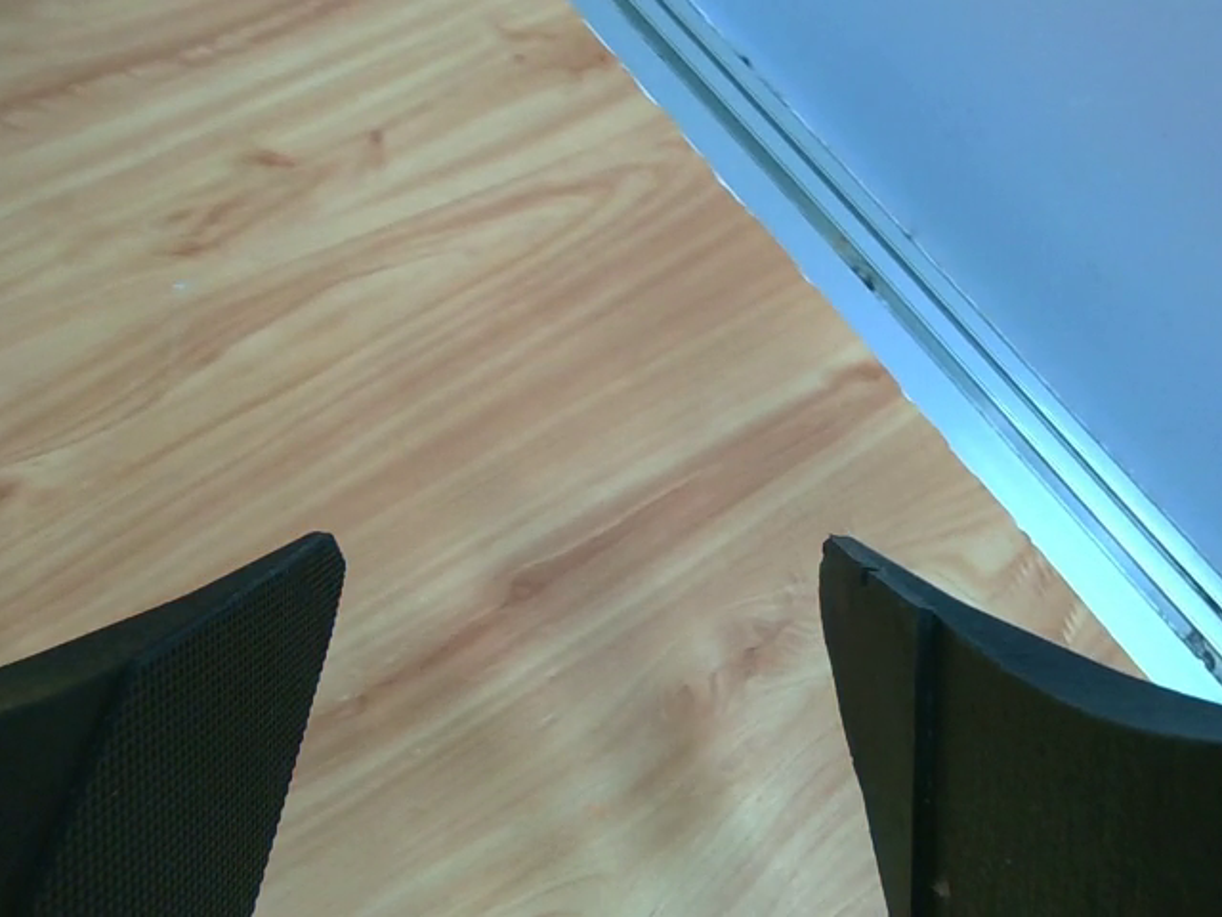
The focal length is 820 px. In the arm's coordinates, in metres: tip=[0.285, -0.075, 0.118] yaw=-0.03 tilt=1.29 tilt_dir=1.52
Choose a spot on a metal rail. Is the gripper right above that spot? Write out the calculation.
Metal rail: pixel (993, 411)
Spot straight below the gripper: (567, 660)
Error right in the picture ~ 0.159 m
Error up in the picture ~ 0.098 m
Picture right, in the arm's axes = (cos(yaw), sin(yaw)) = (cos(-0.03), sin(-0.03)) = (1.000, -0.030)
Picture up, in the arm's axes = (-sin(yaw), cos(yaw)) = (0.030, 1.000)
Move = error right * picture right + error up * picture up = 0.159 * (1.000, -0.030) + 0.098 * (0.030, 1.000) = (0.162, 0.093) m
Target = tip + move = (0.285, -0.075) + (0.162, 0.093) = (0.447, 0.018) m
Length of the move = sqrt(0.162**2 + 0.093**2) = 0.187 m
Lined up (within 0.02 m)? 0.187 >= 0.02, so no
